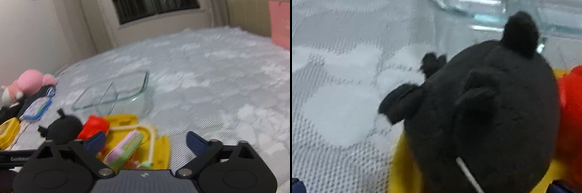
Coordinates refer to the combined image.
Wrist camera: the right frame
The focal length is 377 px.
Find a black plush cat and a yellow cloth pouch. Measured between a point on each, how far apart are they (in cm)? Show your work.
Black plush cat: at (490, 127), depth ≈ 13.8 cm
Yellow cloth pouch: at (414, 187), depth ≈ 17.7 cm
Gap across the image ≈ 4.4 cm
Depth gap = 17.7 - 13.8 = 3.9 cm
Straight-line distance = √(gap across the image² + depth gap²) = √(4.4² + 3.9²) = 5.9 cm
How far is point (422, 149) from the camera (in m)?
0.152
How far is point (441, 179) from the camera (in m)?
0.150
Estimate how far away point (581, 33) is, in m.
0.228
